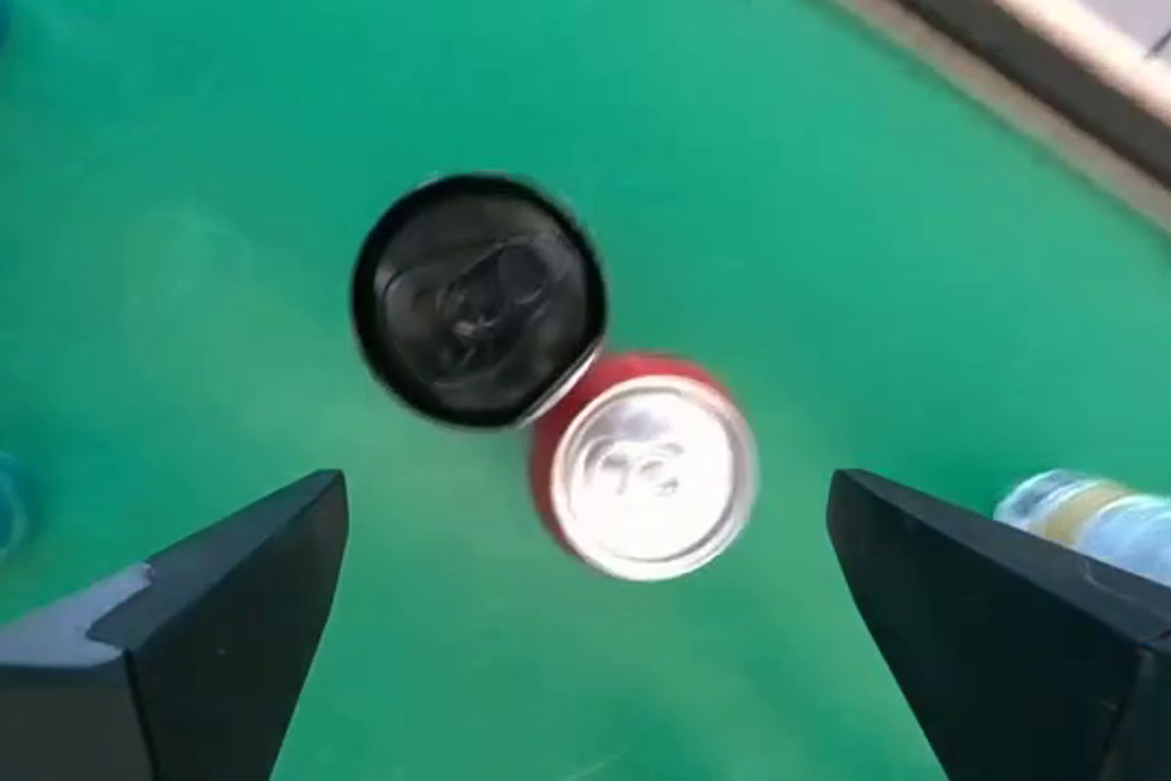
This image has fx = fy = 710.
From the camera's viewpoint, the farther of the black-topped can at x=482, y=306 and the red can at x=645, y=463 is the red can.
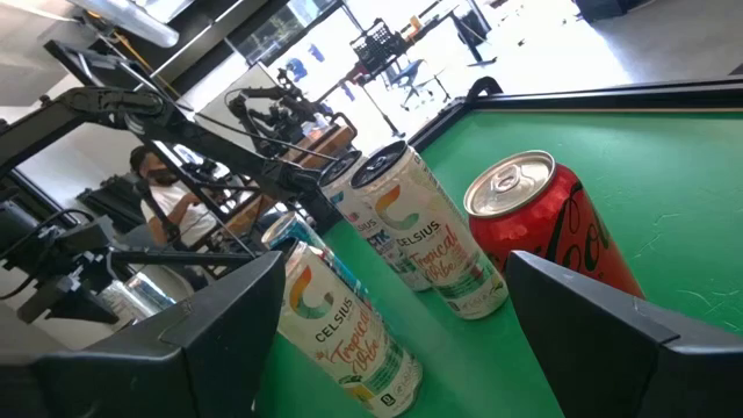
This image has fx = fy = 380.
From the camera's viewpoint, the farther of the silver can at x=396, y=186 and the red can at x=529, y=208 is the silver can.
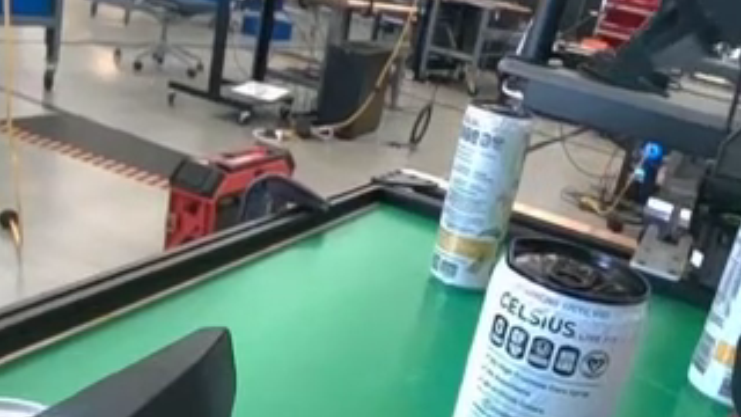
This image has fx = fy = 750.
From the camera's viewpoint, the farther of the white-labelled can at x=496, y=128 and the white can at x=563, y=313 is the white-labelled can.
